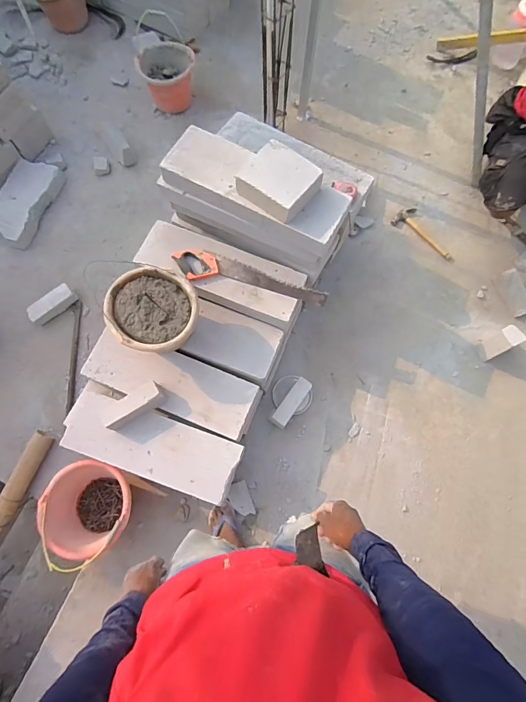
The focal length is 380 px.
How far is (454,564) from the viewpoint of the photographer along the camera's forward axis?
1.335 meters

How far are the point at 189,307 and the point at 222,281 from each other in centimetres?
17.4

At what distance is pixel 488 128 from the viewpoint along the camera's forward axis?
1.610m

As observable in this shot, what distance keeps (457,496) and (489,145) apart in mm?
1421

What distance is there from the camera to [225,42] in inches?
82.30

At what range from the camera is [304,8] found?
4.587 ft

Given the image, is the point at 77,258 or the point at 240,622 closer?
the point at 240,622

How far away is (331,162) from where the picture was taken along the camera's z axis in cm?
136.6

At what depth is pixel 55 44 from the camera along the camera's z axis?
1912 mm

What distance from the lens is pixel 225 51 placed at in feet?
6.911

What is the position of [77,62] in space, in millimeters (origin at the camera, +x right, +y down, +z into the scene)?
(-927, -1438, 1913)

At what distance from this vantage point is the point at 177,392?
1.286 m

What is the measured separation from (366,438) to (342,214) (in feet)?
2.673

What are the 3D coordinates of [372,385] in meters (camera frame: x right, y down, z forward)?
(0.430, 0.136, 1.507)

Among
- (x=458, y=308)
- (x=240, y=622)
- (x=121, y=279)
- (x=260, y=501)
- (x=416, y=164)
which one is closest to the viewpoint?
(x=240, y=622)

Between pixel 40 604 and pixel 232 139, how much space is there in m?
1.927

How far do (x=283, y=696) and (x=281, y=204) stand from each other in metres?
1.043

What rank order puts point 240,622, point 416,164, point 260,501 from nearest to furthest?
point 240,622 < point 260,501 < point 416,164

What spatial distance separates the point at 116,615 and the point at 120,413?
72.3cm

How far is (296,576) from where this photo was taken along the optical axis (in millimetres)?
435

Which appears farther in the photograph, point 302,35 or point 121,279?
point 302,35

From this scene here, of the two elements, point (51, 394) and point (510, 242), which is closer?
point (51, 394)

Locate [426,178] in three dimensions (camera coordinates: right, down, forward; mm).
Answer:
(761, -800, 1783)
